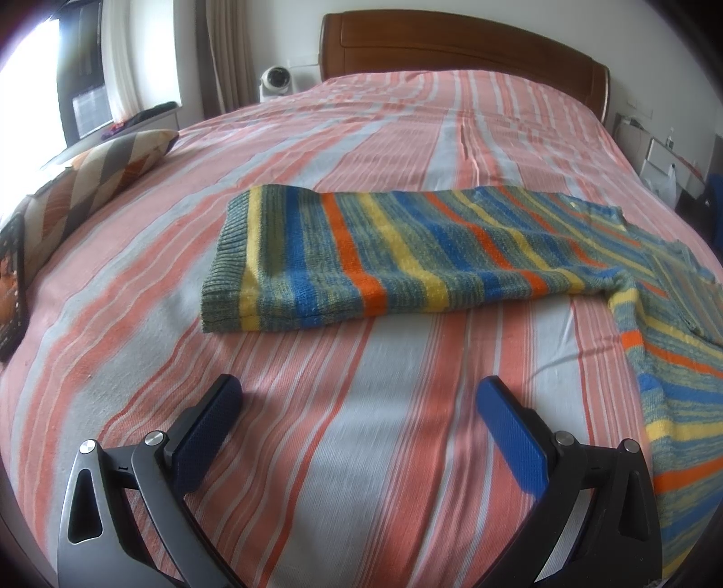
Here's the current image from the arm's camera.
Of the point at 259,402 and the bed at 316,135, the one farther from the camera is the bed at 316,135.
Between the point at 511,356 and the point at 226,120, the one lying at greater depth is the point at 226,120.
In camera coordinates, the point at 556,201 has a depth of 0.223 m.
The difference in camera distance, the point at 570,192 minus the point at 280,187, is 0.075 m.
The z-distance from the camera to the point at 371,423 is 0.088 m.
The distance from the point at 280,187 to the bed at 316,135 is 0.217 m.
